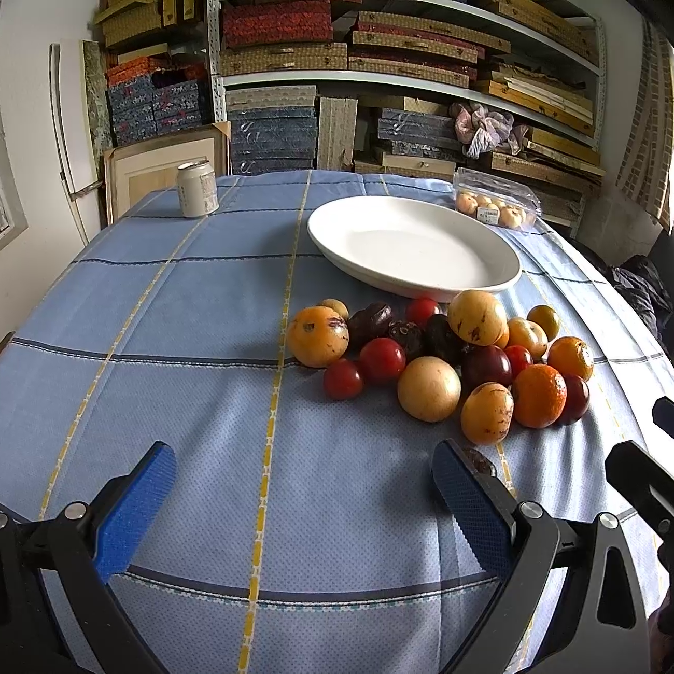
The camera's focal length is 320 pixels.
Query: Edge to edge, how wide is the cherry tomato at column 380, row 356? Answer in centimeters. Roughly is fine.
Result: 3
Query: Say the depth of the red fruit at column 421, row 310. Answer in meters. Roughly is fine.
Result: 0.25
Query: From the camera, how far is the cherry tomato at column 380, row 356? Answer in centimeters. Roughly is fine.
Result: 21
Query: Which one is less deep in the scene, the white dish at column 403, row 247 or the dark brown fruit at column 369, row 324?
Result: dark brown fruit
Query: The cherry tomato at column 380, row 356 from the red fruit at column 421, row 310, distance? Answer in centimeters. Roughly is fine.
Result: 8
